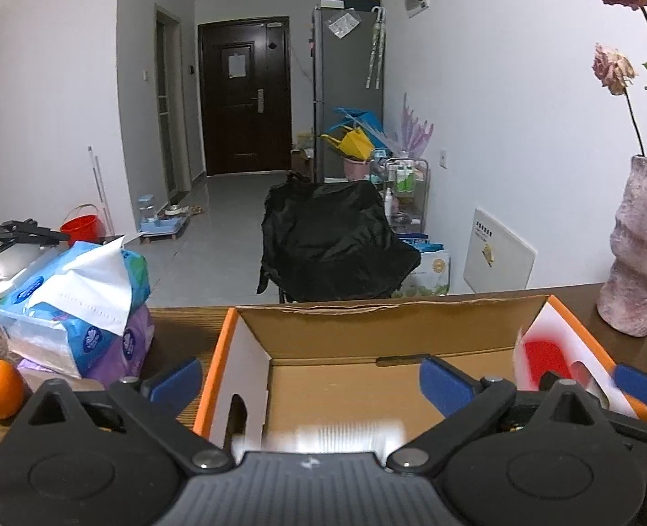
farther from camera: the spot at <78, 351> than the spot at <194, 441>? yes
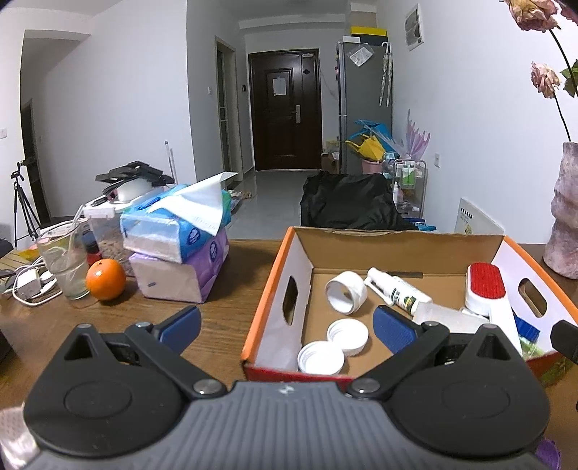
farther from camera: the spot at <508, 304> than the spot at <258, 58>? no
